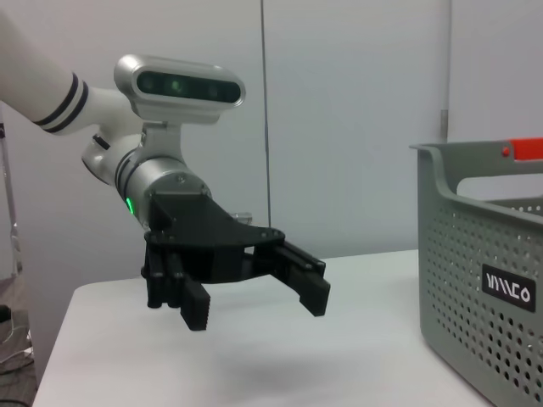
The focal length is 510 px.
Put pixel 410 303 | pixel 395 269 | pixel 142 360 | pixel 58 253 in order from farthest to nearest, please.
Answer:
pixel 58 253 > pixel 395 269 > pixel 410 303 > pixel 142 360

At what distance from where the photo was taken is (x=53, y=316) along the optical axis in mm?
852

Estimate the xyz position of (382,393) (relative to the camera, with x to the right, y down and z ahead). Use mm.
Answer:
(87, 156, 430)

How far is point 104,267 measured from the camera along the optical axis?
855 mm

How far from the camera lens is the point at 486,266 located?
390mm

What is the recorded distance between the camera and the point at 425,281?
0.493 metres

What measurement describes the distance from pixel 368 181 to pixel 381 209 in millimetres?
53

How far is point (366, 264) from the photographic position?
2.551ft

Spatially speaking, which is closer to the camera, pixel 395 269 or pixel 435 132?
pixel 395 269

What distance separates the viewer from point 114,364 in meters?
0.493

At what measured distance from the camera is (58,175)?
819 millimetres

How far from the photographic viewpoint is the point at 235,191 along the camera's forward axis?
85.5cm

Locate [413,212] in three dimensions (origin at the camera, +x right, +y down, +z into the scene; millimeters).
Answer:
(237, 13, 892)

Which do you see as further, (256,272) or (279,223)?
(279,223)

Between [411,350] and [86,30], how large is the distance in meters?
0.645

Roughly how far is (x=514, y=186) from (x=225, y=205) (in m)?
0.459

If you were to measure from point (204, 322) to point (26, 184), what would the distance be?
61.2 centimetres

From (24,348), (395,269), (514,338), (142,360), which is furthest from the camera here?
(24,348)

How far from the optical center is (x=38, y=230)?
833mm

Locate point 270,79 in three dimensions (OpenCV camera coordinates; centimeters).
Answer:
(-1.0, -20.2, 82.5)

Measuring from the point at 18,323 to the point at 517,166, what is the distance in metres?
2.013

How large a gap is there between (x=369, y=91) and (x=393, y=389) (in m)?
0.537
